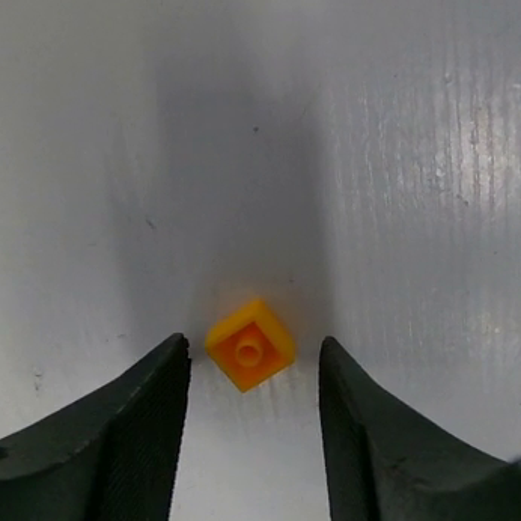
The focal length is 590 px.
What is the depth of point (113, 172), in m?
0.14
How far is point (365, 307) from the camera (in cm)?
14.7
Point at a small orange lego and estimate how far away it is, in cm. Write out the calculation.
Location: (252, 345)
Edge pixels: (218, 366), (282, 325)
Span in the image = √((282 - 218)² + (366 - 325)²) = 76 px
Physical span ≈ 1.8 cm
Depth = focal length × physical span / span in the image = 590 × 1.8 / 76 = 14.0 cm
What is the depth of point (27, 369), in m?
0.16
